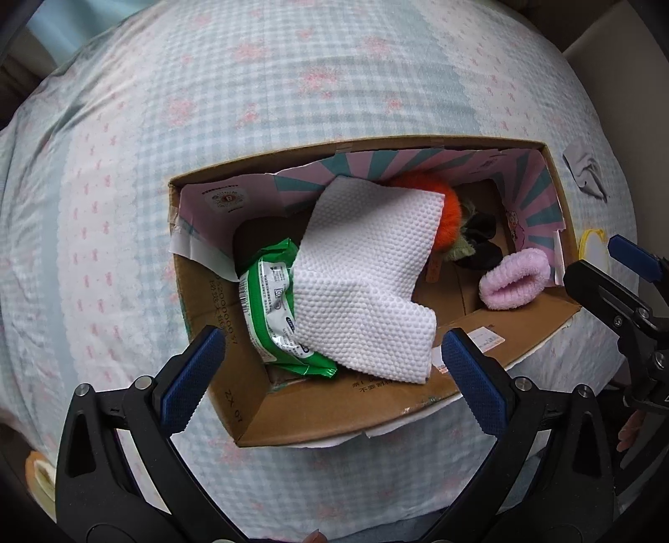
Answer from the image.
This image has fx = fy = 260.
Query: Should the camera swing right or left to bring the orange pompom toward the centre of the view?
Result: Right.
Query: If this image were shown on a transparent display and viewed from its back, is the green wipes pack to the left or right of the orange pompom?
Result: Right.
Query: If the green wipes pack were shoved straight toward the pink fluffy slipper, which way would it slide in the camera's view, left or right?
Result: Right.
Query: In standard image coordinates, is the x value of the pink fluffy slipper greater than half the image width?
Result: Yes.
